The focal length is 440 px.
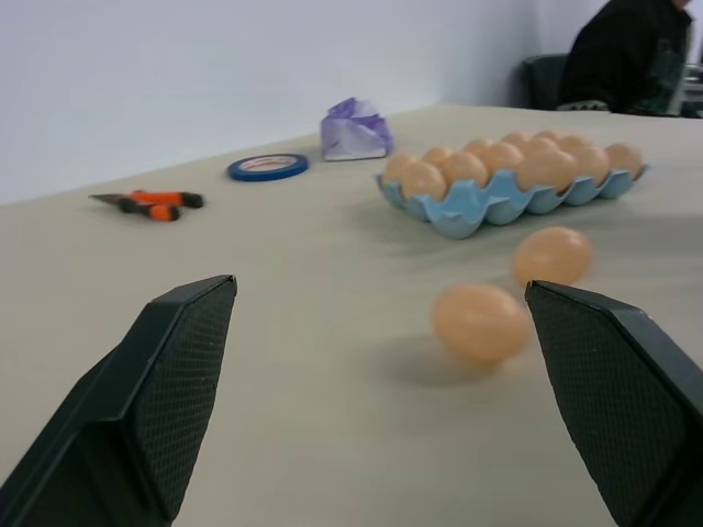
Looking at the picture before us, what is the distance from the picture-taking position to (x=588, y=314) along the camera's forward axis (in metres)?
0.079

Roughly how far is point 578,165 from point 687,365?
36.3cm

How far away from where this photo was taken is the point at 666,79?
0.981 m

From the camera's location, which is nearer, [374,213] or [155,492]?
[155,492]

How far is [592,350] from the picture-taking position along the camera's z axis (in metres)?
0.077

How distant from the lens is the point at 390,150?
2.093 ft

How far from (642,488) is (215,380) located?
0.252ft

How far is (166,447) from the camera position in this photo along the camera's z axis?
6.6 centimetres

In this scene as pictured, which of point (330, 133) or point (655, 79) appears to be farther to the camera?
point (655, 79)

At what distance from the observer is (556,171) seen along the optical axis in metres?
0.358

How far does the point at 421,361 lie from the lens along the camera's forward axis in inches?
8.09

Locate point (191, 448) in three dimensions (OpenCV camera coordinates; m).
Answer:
(-0.027, 0.032, 0.075)

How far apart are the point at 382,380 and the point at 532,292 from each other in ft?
0.347

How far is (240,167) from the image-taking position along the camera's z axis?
60.3cm

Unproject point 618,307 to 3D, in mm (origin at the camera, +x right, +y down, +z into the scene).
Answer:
(49, 8, 77)

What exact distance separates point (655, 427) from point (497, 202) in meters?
0.293

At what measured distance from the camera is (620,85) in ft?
3.185

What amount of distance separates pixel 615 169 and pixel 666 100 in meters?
0.861

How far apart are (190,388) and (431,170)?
33.3 centimetres

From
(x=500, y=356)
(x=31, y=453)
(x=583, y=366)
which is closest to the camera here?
(x=31, y=453)

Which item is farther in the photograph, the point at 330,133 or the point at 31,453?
the point at 330,133

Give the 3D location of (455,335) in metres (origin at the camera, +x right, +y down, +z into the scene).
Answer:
(0.051, 0.033, 0.204)

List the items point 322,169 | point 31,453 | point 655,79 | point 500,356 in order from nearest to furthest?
point 31,453, point 500,356, point 322,169, point 655,79
